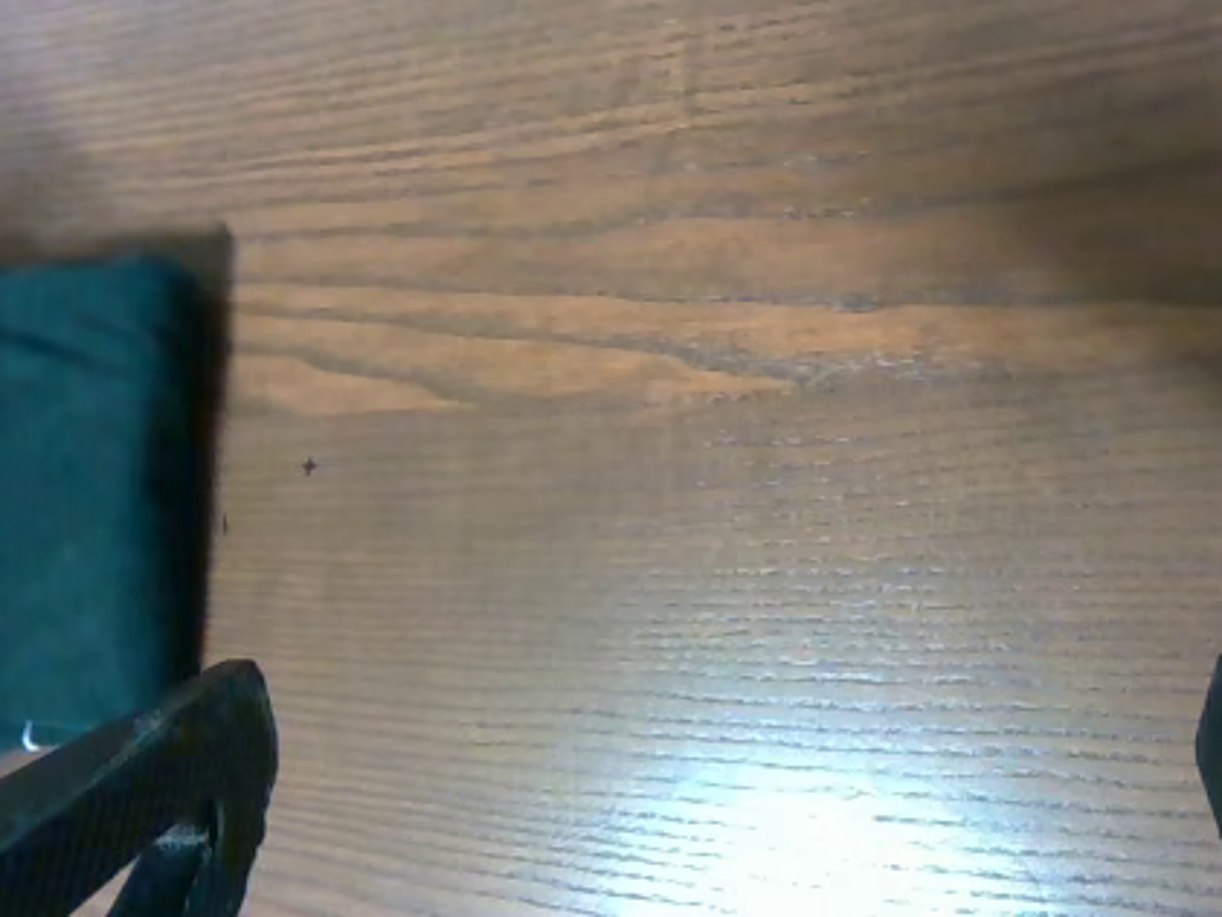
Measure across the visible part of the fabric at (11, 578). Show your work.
Actual size ≈ 16.3 cm
Edge pixels: (11, 271), (11, 747)
Size in pixels = 747 - 271 = 476 px
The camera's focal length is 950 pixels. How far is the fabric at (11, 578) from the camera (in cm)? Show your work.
Distance = focal length * actual size / size in pixels = 950 * 16.3 / 476 = 32.5 cm
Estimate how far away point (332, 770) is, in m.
0.28
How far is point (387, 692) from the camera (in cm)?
28.3
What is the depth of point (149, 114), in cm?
35.3
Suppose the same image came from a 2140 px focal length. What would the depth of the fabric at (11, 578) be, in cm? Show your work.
Distance = focal length * actual size / size in pixels = 2140 * 16.3 / 476 = 73.3 cm
